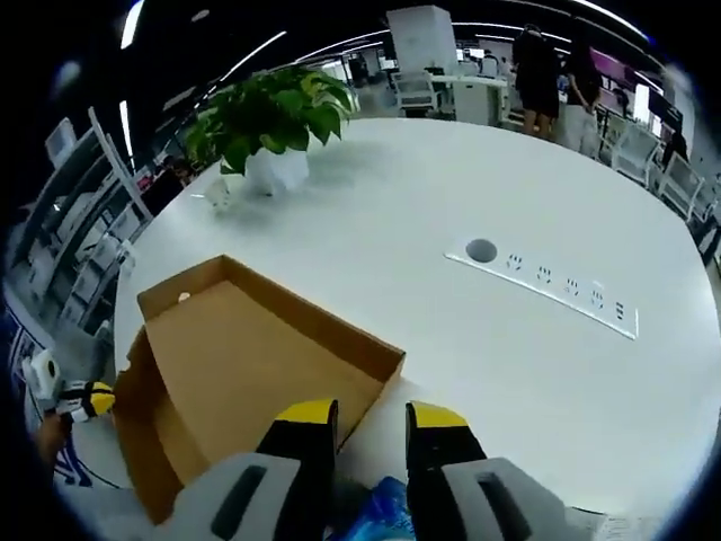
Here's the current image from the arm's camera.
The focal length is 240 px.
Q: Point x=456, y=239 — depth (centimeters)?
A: I'd say 29.9 centimeters.
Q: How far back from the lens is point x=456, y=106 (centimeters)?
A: It's 199.2 centimeters away.
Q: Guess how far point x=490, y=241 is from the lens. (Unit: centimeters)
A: Depth: 28.5 centimeters.
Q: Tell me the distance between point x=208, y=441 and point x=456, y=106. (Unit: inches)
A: Just about 122.1 inches.
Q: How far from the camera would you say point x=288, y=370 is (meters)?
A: It's roughly 0.204 meters from the lens.
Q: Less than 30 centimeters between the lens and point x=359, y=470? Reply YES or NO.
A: YES.
